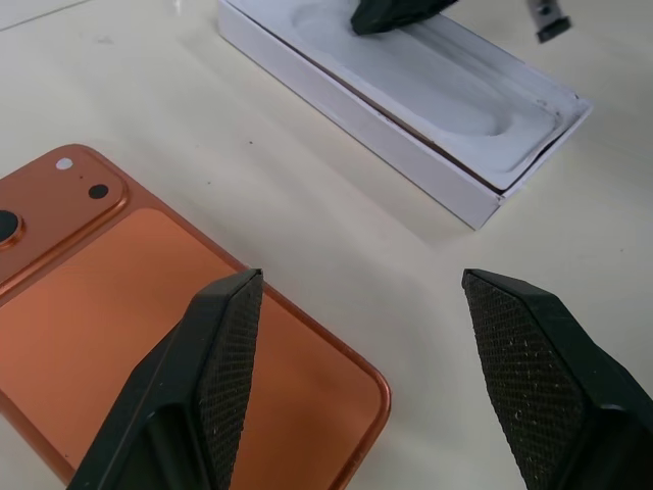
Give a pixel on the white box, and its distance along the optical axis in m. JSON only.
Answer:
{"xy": [337, 98], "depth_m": 0.192}

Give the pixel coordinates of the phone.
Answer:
(154, 307)

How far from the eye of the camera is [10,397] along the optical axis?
0.116 meters

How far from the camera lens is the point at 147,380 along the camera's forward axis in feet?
0.205

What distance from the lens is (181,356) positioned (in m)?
0.064

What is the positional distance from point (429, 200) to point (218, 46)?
0.484ft

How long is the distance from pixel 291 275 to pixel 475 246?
78mm

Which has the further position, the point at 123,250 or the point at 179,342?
the point at 123,250

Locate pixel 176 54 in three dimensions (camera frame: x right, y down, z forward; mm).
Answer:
(-82, -105, 218)

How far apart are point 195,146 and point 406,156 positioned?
96 mm

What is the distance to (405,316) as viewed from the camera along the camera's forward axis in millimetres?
148

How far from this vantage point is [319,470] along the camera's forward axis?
0.357ft

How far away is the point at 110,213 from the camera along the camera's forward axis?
153mm

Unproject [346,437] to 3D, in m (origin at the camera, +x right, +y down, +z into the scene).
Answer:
(0.006, 0.056, 0.116)

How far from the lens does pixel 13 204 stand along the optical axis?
0.149m

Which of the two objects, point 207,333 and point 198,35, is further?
point 198,35

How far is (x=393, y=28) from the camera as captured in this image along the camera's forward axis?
0.220 meters

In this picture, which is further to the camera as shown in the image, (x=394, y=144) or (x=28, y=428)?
(x=394, y=144)

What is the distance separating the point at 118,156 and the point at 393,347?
5.61 inches
